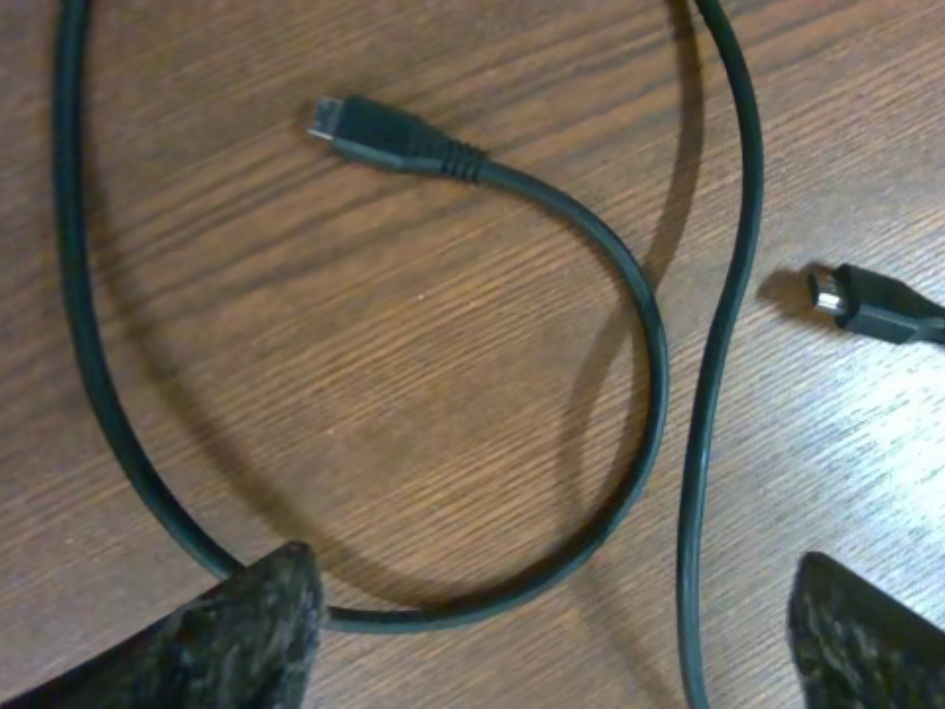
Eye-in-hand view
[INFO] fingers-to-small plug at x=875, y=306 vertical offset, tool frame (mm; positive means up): 5
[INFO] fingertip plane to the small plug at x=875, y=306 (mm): 98
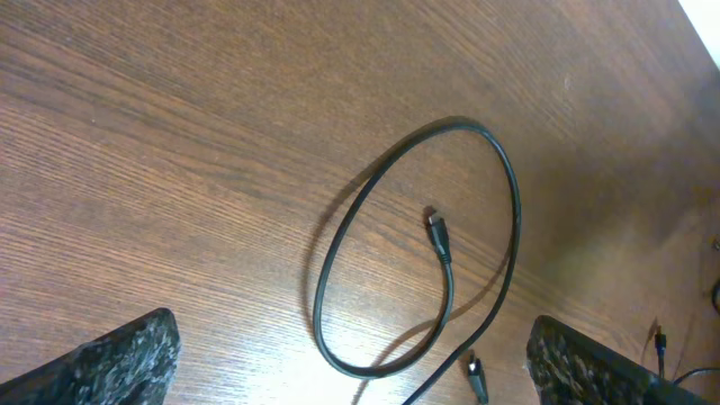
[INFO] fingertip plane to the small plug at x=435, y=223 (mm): 187
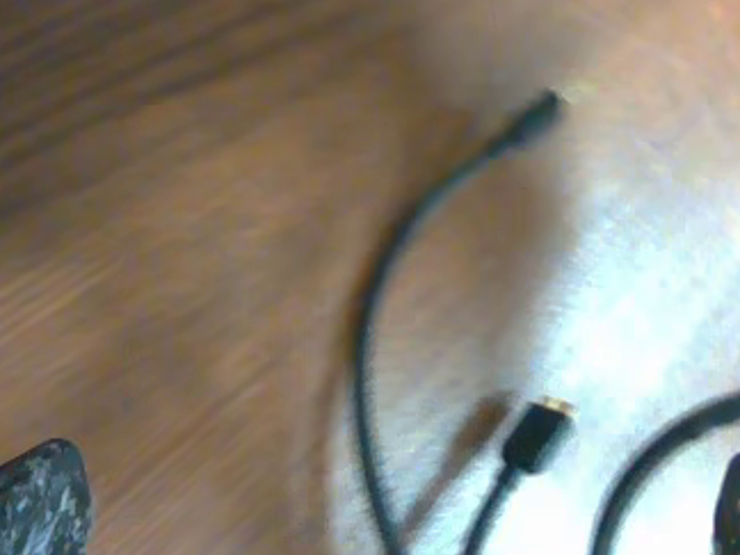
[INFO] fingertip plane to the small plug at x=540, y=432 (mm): 113
